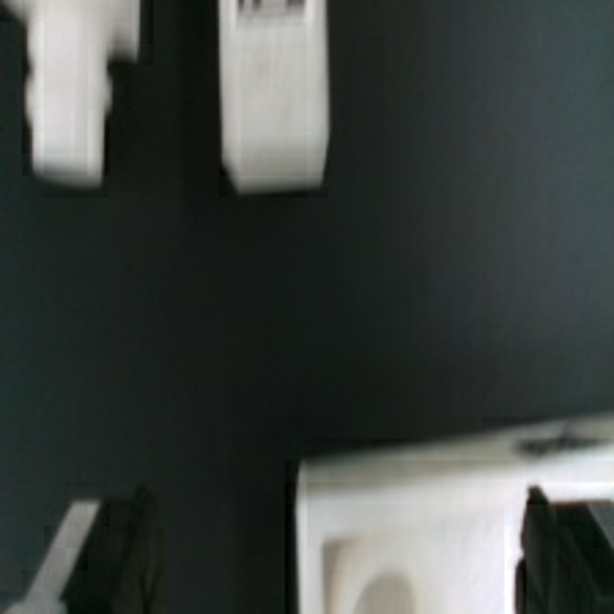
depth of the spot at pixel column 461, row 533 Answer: Approximately 0.15 metres.
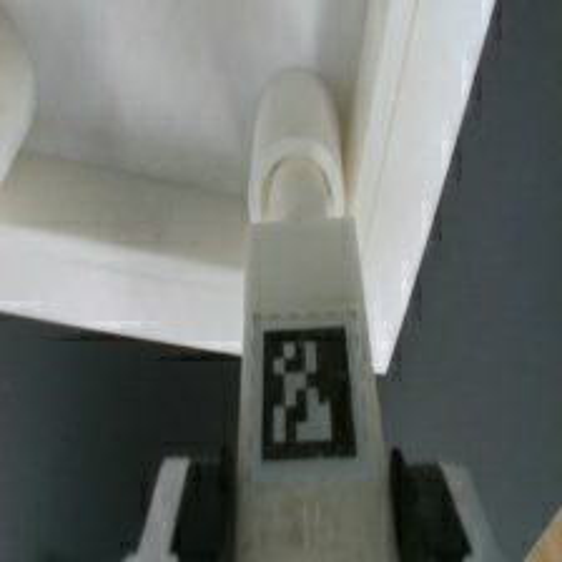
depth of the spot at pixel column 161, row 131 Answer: Approximately 0.16 metres.
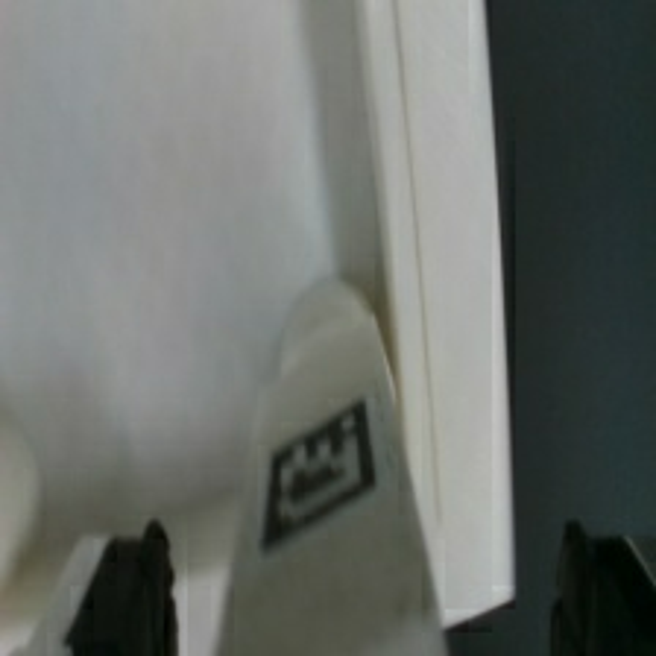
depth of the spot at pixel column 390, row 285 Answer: Approximately 0.12 metres.
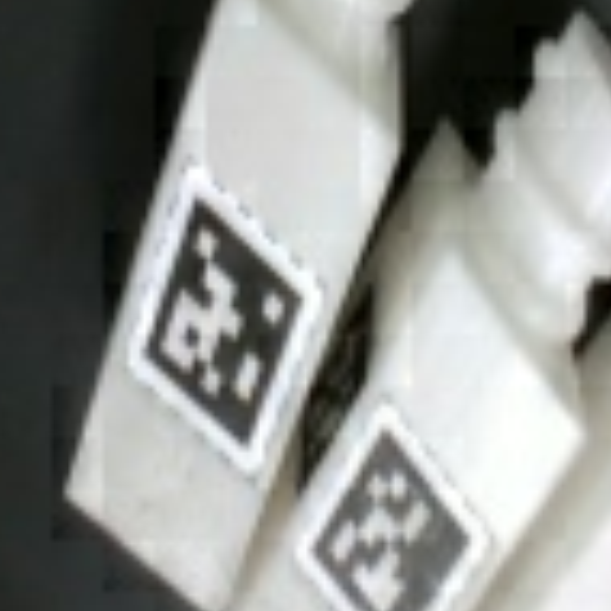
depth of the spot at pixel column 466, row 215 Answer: Approximately 0.17 metres.
